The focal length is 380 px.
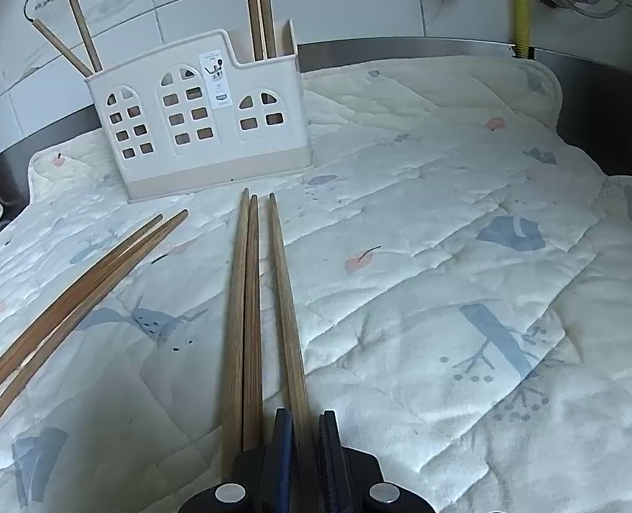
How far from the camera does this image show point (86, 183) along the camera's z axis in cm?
47.8

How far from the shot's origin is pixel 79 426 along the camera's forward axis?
130 millimetres

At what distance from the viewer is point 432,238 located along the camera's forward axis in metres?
0.211

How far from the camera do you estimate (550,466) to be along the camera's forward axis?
0.091 meters

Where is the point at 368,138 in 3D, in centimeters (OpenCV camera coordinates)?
(5.7, -13.2, 40.0)

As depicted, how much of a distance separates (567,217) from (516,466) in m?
0.187

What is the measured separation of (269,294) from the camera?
18.5 cm

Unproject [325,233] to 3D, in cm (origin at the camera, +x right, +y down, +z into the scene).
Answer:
(0.6, -1.4, 23.3)

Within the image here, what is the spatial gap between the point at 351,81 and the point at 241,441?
40.7 centimetres

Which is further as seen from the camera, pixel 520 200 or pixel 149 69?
pixel 149 69

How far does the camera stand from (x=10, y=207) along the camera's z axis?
0.572 m

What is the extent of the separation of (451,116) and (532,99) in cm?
11.1

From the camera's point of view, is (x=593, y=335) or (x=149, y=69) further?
(x=149, y=69)

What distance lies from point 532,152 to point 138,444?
0.405 m

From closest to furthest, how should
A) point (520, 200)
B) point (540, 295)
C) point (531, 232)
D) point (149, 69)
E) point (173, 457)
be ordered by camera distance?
point (173, 457) < point (540, 295) < point (531, 232) < point (520, 200) < point (149, 69)

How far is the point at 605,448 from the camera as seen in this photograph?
0.293 feet

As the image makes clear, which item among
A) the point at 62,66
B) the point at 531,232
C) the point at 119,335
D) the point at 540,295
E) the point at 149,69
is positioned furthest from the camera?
the point at 62,66

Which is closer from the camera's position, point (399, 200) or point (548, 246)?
point (548, 246)

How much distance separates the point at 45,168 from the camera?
1.629 ft

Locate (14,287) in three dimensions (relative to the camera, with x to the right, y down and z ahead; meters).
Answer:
(-0.268, 0.013, 0.257)

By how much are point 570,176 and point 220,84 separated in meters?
0.310

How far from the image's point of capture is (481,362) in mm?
132

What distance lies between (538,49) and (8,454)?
60.1 centimetres
